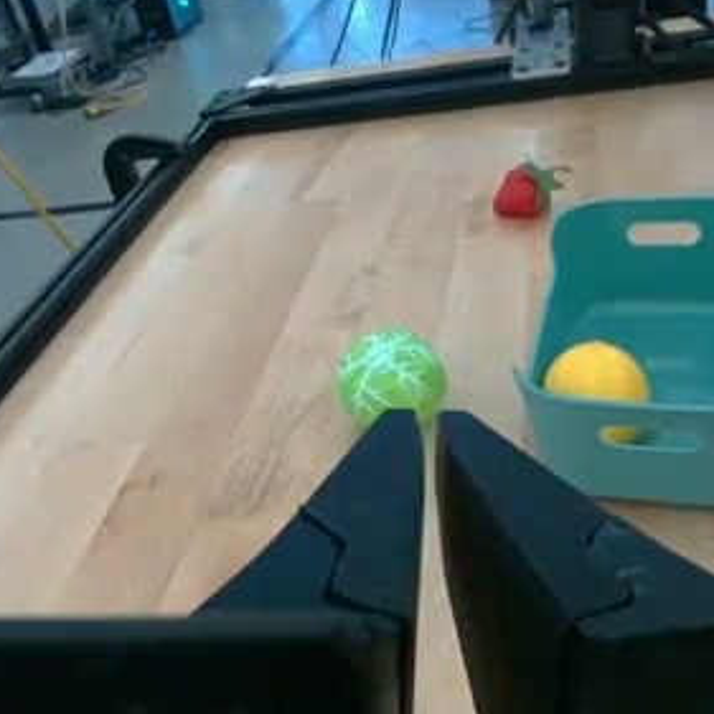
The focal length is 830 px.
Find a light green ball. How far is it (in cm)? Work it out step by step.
Pixel: (392, 374)
Endpoints: (335, 383), (444, 370)
Size in the image = sqrt((444 - 335)^2 + (383 - 370)^2) = 110 px
Real size: about 5.0 cm
Distance from the camera = focal length * real size / size in the image = 830 * 5.0 / 110 = 37.7 cm
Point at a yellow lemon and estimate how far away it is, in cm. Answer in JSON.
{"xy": [595, 374], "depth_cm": 33.0}
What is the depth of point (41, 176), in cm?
363.1
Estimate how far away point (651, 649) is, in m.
0.049
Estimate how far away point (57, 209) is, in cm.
330.6
